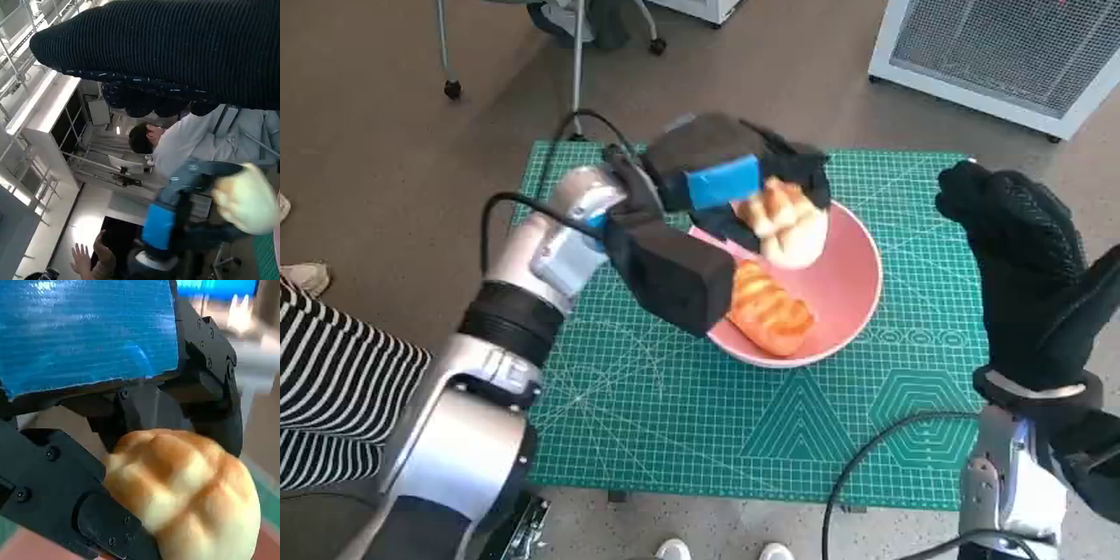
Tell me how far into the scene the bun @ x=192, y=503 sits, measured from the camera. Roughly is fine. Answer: 4 in
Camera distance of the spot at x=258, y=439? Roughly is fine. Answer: 83 in
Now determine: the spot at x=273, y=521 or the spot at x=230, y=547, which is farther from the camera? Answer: The spot at x=273, y=521
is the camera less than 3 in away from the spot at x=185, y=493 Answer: Nope
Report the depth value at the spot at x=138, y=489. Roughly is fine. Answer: 4 in
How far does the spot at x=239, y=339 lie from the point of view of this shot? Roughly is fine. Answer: 44 in
